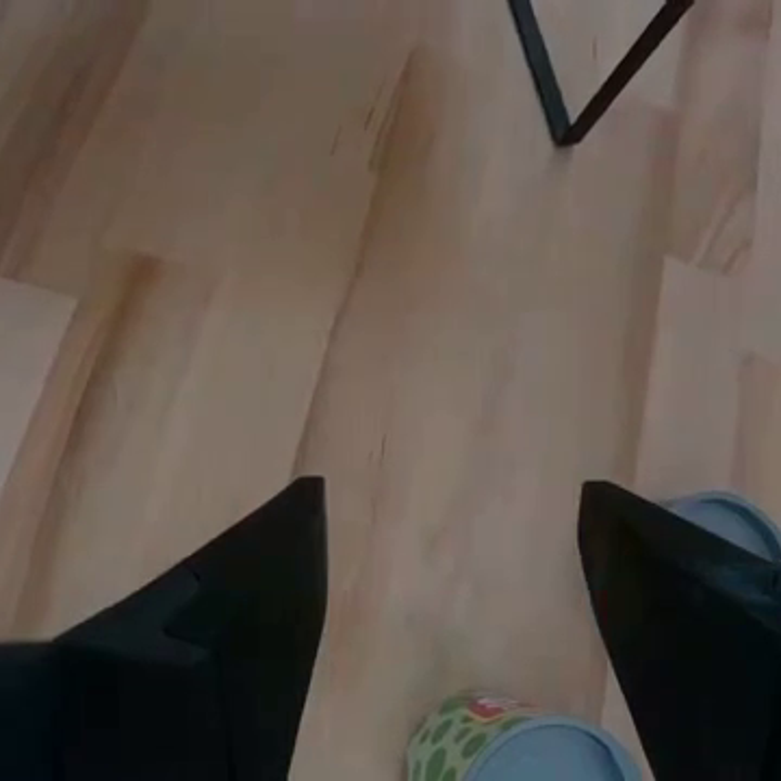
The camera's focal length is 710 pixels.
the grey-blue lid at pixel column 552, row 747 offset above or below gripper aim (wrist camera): Down: 4.5 inches.
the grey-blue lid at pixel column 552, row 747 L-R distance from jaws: Right: 1.3 inches.
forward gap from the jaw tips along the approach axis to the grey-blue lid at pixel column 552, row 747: 2.5 inches.
